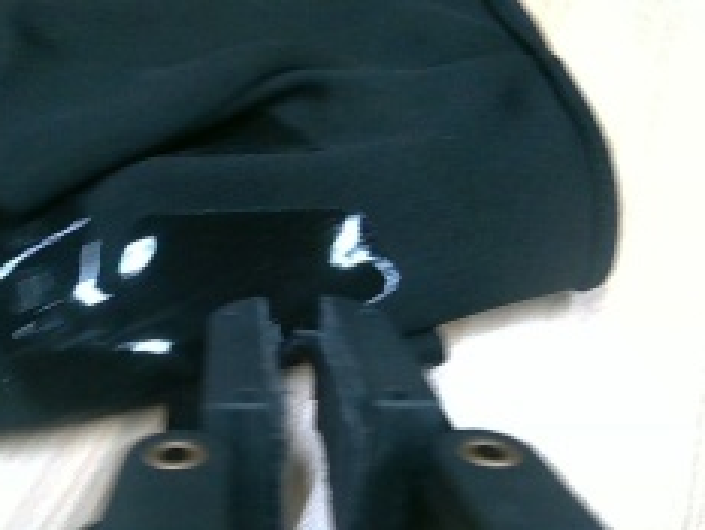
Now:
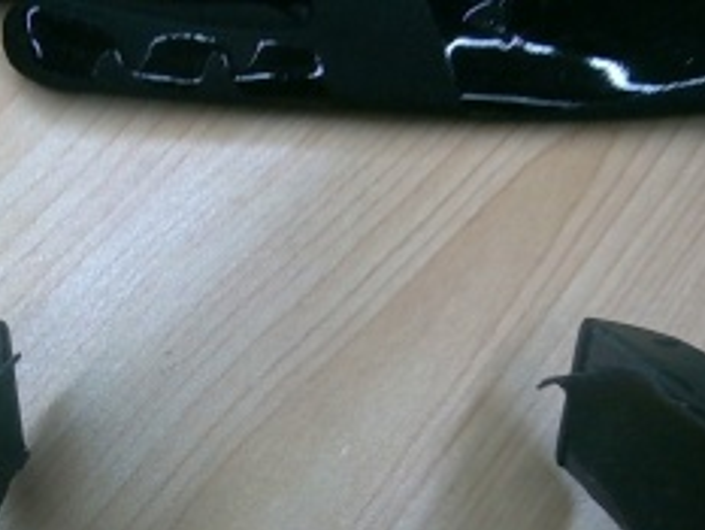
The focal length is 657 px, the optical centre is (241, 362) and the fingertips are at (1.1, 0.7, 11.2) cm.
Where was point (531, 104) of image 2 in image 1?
[125, 389]
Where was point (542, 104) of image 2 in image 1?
[138, 387]
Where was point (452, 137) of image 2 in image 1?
[51, 441]
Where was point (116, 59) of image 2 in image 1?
out of view
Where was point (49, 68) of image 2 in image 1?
out of view
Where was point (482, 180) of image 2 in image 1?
[94, 471]
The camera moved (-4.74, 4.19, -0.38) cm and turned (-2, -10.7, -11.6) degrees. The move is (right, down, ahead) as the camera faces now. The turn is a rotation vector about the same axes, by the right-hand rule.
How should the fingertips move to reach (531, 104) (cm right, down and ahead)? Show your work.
Same point in image 1: (125, 389)
Lens distortion: small
With the camera's turn undone = (125, 389) rotated by (2, 10.7, 11.6) degrees = (247, 355)
Parallax in x = 247 - 531 = -284 px
Pixels from centre = 247 - 241 = 6 px
Depth = (focal length · move right - pixels from centre · move ahead) / parallax = (657 · (-4.74) - 6 · (-0.38)) / (-284) = (-3114.18 - (-2.28)) / (-284) = -3111.9 / (-284) = 11.0 cm
Right of the camera = (x - centre x) · depth / focal length = (531 - 241) · 11.0 / 657 = 4.9 cm
Down from the camera = (y - centre y) · depth / focal length = (104 - 362) · 11.0 / 657 = -4.3 cm
Offset = (right, down, depth) - fingertips = (4.9, -4.3, 11.0) - (1.1, 0.7, 11.2) = (3.8, -5.0, -0.2) cm
Would closing now pinch that exact spot? no
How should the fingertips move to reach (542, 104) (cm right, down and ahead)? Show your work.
Same point in image 1: (138, 387)
Lens distortion: small
With the camera's turn undone = (138, 387) rotated by (2, 10.7, 11.6) degrees = (260, 355)
Parallax in x = 260 - 542 = -282 px
Pixels from centre = 260 - 241 = 19 px
Depth = (focal length · move right - pixels from centre · move ahead) / parallax = (657 · (-4.74) - 19 · (-0.38)) / (-282) = (-3114.18 - (-7.22)) / (-282) = -3106.96 / (-282) = 11.0 cm
Right of the camera = (x - centre x) · depth / focal length = (542 - 241) · 11.0 / 657 = 5.0 cm
Down from the camera = (y - centre y) · depth / focal length = (104 - 362) · 11.0 / 657 = -4.3 cm
Offset = (right, down, depth) - fingertips = (5.0, -4.3, 11.0) - (1.1, 0.7, 11.2) = (3.9, -5.0, -0.2) cm
Would closing now pinch that exact spot? no
